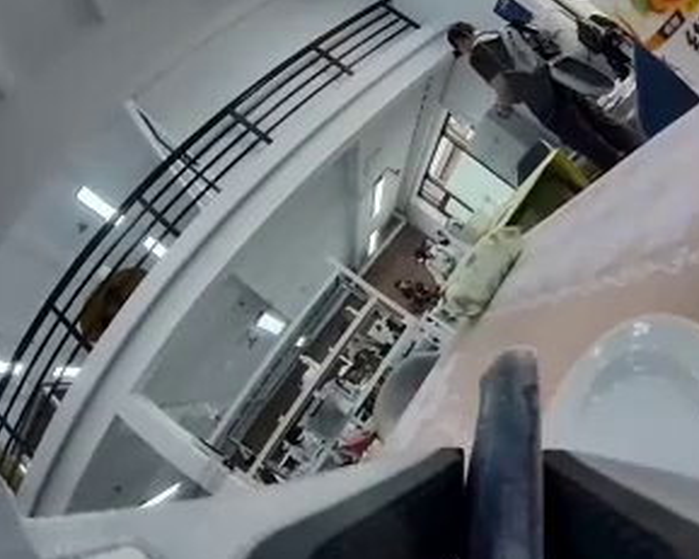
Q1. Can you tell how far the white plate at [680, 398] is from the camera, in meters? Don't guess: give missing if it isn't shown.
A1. 0.09 m.

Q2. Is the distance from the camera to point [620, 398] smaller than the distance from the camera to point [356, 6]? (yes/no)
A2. yes

